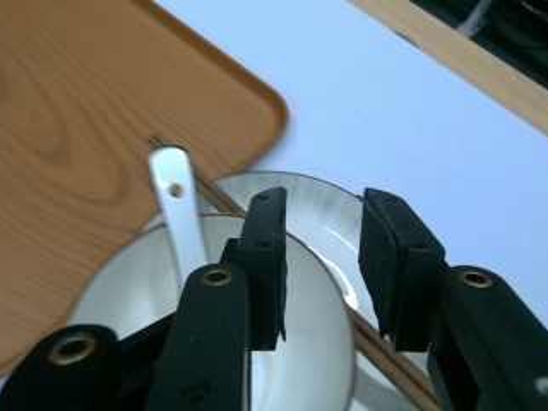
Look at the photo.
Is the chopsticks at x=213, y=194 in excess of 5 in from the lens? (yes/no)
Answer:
yes
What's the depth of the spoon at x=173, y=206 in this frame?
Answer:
6.4 in
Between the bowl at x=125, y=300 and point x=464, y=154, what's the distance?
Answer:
10.9 in
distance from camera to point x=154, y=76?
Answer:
11.8 in
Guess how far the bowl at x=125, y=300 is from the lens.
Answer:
6.5 in
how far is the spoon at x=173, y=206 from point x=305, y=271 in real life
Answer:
2.6 in
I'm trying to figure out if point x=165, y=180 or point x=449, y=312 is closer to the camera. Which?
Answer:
point x=449, y=312
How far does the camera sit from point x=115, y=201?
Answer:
9.7 in
